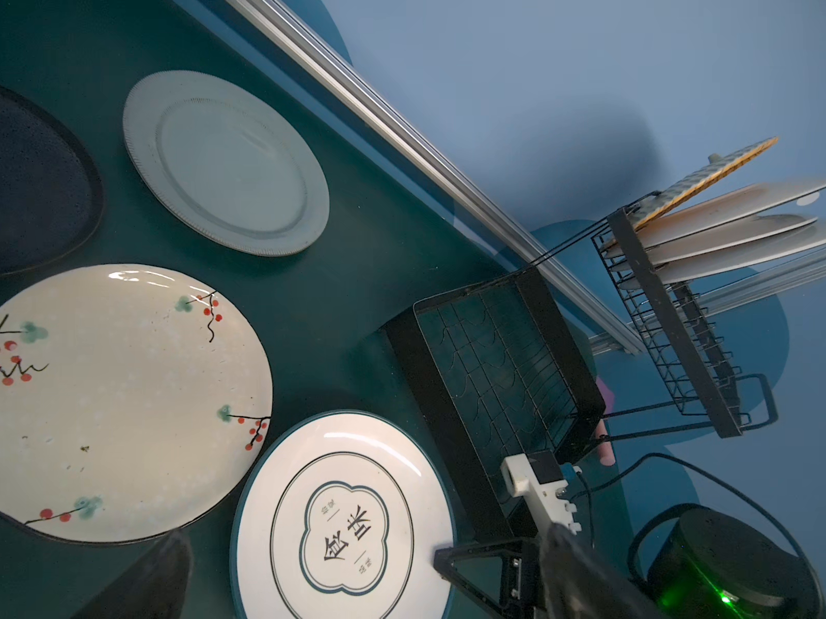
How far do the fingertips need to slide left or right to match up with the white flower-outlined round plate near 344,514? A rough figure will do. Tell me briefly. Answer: 17 mm left or so.
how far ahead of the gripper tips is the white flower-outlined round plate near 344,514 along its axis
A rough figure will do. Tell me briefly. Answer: Roughly 154 mm.
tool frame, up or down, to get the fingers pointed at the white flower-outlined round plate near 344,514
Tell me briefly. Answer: Shift down.
